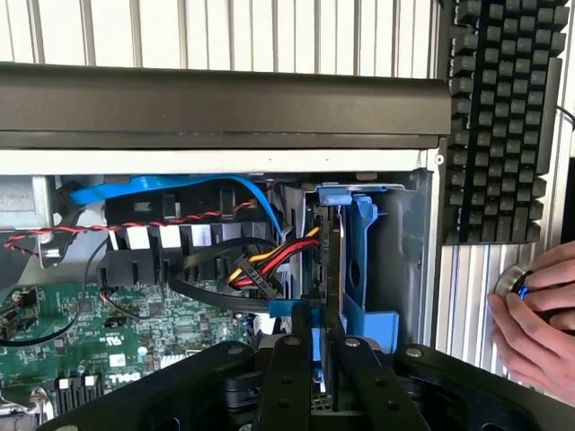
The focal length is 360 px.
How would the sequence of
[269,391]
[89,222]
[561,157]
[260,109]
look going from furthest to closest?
[561,157]
[89,222]
[260,109]
[269,391]

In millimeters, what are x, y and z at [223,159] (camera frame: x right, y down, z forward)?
(-30, -28, 167)

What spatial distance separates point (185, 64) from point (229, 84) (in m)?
0.183

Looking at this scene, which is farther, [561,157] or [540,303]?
[561,157]

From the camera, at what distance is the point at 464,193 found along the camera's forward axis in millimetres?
347

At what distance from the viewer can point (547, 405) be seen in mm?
76

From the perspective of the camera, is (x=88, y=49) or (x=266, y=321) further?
(x=88, y=49)

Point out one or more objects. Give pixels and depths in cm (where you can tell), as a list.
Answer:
- black keyboard (499,117): 33.9 cm
- disk (316,269): 20.4 cm
- blue cable (163,183)

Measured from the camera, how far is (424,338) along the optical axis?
0.669 ft

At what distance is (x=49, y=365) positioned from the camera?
0.314 metres

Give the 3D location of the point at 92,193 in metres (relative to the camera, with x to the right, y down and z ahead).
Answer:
(-0.097, -0.013, 0.175)

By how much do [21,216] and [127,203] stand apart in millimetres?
68

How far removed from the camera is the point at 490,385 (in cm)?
8.5

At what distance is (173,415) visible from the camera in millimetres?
84

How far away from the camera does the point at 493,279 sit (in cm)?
41.1

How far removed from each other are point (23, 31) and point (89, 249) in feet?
0.620

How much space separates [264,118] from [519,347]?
36.6 centimetres

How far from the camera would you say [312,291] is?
20.8cm
